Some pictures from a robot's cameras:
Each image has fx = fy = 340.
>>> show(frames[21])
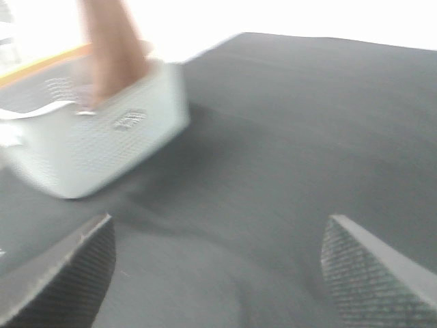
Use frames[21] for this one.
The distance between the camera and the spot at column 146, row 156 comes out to 23in.
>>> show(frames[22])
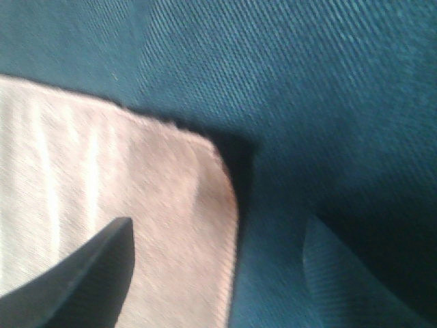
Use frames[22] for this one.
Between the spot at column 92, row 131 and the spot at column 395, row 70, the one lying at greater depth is the spot at column 92, row 131.
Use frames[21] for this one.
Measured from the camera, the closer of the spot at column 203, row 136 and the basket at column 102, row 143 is the basket at column 102, row 143.
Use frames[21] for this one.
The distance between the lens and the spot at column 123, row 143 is 21in.
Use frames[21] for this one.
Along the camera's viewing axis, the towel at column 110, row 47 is 19in out.
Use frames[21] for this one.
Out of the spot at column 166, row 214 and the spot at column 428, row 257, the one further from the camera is the spot at column 166, row 214.
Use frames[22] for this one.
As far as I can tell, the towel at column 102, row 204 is 6in from the camera.
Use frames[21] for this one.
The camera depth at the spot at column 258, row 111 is 26in.
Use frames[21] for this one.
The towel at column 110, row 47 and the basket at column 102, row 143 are 6in apart.
